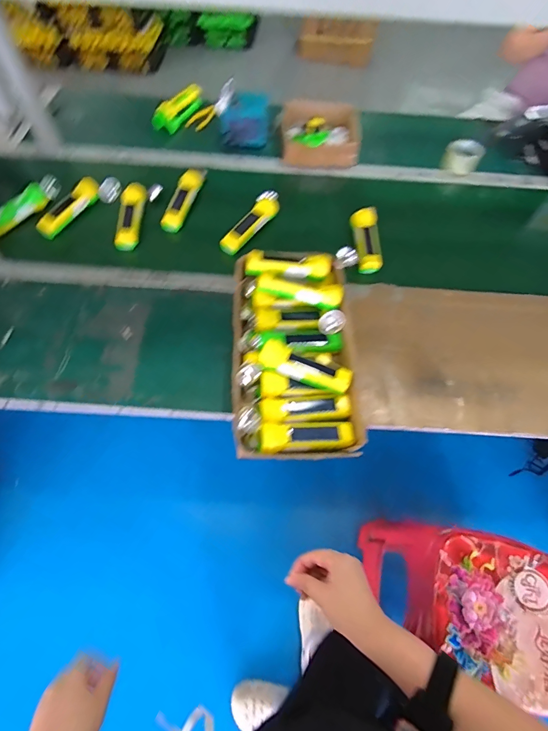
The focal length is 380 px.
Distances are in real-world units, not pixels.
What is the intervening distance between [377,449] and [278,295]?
0.790 metres

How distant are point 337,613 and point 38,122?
55.49 inches

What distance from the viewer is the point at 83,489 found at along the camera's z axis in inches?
58.44

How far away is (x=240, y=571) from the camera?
136.4cm

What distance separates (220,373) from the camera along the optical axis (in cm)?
75.5

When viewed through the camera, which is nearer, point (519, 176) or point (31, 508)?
point (519, 176)

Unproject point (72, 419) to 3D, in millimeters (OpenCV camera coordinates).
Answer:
(-769, 208, 1445)

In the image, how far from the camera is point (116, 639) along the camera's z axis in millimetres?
1366

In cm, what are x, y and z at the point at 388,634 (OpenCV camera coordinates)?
(11.4, 26.9, 37.9)

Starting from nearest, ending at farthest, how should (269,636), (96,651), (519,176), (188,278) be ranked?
1. (188,278)
2. (519,176)
3. (269,636)
4. (96,651)

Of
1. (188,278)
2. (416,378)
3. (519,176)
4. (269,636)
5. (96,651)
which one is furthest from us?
(96,651)

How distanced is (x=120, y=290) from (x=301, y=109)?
0.770m

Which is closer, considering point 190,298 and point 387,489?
point 190,298

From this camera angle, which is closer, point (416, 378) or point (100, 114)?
point (416, 378)

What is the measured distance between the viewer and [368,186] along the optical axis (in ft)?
3.387

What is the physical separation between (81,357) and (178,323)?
201 millimetres

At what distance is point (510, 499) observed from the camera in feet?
4.492

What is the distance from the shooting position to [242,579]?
134.9 centimetres

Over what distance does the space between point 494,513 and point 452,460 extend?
27.8 cm

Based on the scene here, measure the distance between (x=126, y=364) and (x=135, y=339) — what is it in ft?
0.198

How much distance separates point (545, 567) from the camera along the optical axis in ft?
2.614

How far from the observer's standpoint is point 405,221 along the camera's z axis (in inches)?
39.48

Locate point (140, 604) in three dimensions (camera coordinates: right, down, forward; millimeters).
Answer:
(-497, 891, 1414)
